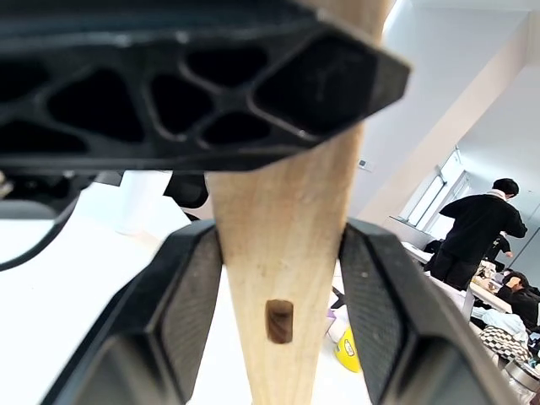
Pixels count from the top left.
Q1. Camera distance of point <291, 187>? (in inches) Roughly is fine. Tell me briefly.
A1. 3 in from the camera.

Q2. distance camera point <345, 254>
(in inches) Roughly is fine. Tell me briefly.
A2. Estimated at 3 in.

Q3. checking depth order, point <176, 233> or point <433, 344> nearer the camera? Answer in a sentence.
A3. I'd say point <433, 344>.

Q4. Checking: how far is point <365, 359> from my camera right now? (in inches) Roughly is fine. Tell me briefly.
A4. Roughly 3 in.

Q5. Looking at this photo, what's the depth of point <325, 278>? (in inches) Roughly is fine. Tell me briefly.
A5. 4 in.

